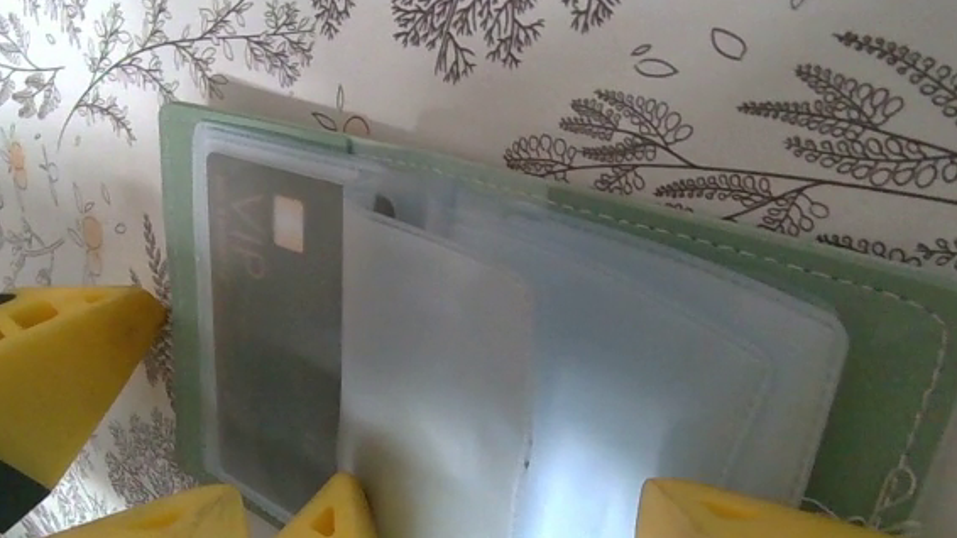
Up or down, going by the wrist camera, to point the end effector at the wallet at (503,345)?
up
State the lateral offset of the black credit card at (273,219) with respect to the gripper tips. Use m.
left by 0.035
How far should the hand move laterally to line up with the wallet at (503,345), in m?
right by 0.010
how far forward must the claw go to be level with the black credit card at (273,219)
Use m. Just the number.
0.061
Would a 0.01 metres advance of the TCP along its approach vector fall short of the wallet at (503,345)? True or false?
true
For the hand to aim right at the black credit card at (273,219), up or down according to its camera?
up
